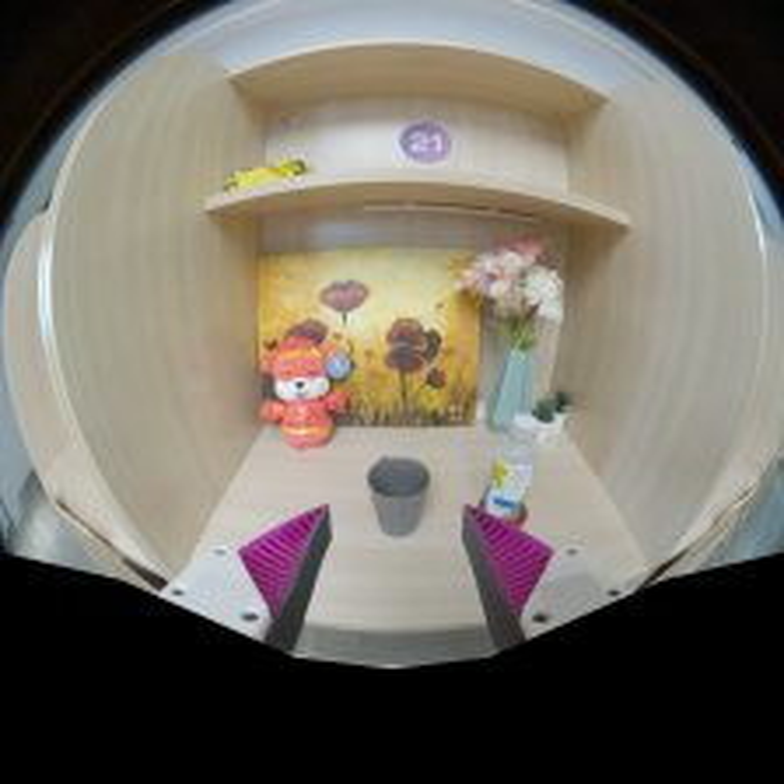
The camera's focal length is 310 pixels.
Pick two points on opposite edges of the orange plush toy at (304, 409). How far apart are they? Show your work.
Real size ≈ 22.3 cm
Edges: (304, 341), (304, 449)
Size in pixels = 449 - 341 = 108 px
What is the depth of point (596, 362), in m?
0.539
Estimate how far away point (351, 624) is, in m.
0.297
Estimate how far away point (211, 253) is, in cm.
43.1
